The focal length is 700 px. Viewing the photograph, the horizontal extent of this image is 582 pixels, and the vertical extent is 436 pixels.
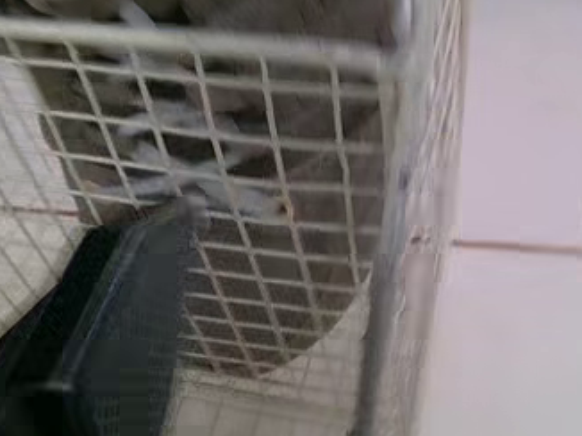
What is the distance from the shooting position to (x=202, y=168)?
13.2 cm

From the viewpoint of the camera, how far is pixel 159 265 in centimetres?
8.8

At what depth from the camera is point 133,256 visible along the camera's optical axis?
0.079 m

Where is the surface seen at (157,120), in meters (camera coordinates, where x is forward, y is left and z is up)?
(0.119, 0.023, 0.017)

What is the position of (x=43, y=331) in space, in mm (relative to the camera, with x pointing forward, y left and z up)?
(68, 23, -11)

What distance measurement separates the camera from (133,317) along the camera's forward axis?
77mm

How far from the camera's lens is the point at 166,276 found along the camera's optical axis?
0.299ft

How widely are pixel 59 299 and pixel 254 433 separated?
204mm

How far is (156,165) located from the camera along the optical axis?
0.424 feet

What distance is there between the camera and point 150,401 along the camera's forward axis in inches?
3.18

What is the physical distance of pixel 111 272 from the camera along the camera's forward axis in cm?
7.5

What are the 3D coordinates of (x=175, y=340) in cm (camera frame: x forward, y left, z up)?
(9.3, 1.5, -1.6)

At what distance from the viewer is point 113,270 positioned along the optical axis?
0.249 feet
